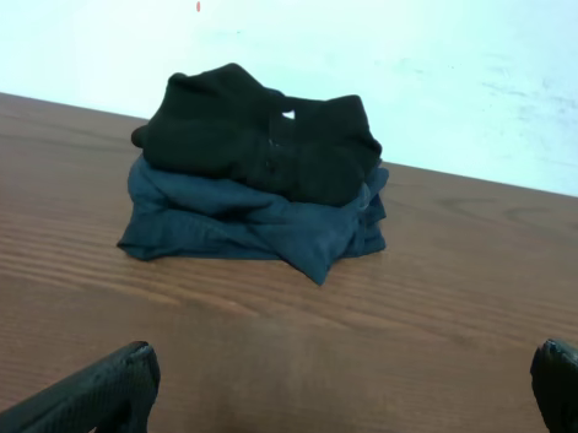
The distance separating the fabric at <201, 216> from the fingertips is 28.6 cm.
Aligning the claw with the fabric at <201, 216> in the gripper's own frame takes 12.8 cm left and 7.7 cm down.
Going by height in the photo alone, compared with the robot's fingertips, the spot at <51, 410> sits lower.
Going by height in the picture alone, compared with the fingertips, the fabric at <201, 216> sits higher.
